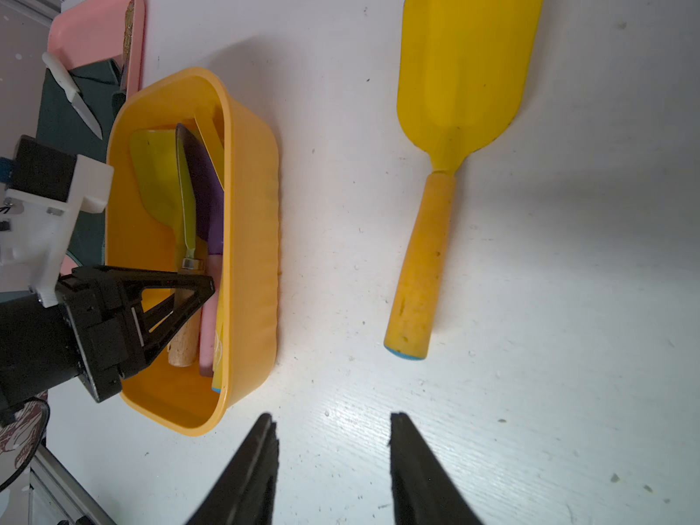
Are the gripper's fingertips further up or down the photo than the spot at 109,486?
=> The gripper's fingertips are further up in the photo.
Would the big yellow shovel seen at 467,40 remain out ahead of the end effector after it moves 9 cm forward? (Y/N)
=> Y
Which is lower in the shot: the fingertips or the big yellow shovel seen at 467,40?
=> The fingertips are lower in the shot.
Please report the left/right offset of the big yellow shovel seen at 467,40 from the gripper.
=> Maybe 0.077 m to the right.
